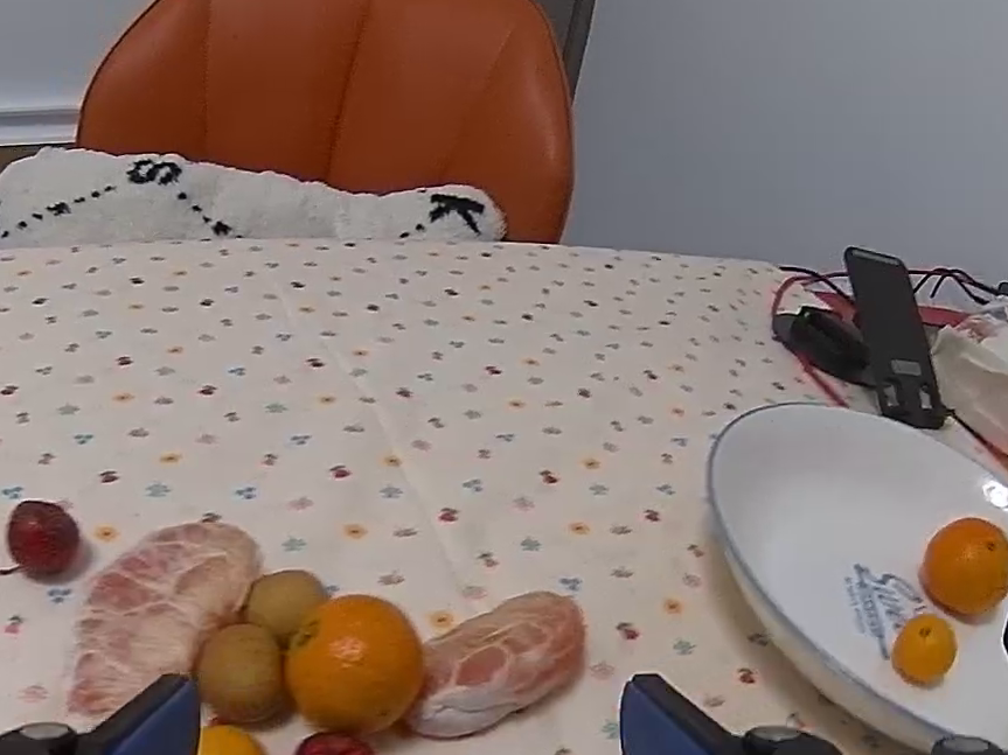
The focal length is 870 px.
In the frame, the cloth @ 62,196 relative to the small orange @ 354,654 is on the left.
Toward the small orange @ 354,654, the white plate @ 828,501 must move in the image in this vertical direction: down.
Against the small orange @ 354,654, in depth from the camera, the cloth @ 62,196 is farther.
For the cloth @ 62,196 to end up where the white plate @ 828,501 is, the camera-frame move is 19.6 inches right, 10.4 inches down and 13.4 inches back.
